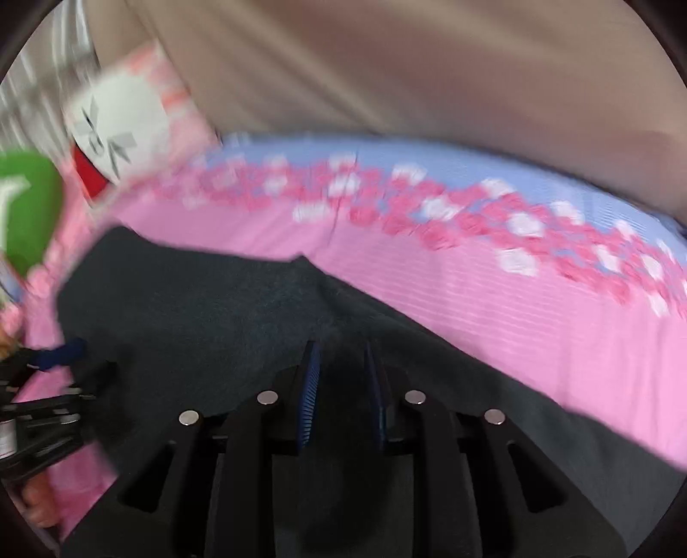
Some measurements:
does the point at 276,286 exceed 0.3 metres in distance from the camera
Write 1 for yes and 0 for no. 0
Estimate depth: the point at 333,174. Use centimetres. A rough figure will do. 30 centimetres
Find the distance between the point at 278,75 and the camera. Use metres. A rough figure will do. 0.30 metres
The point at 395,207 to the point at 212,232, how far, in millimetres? 192 millimetres
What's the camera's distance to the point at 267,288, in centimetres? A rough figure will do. 17 centimetres
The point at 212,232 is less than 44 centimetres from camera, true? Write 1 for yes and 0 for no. 1
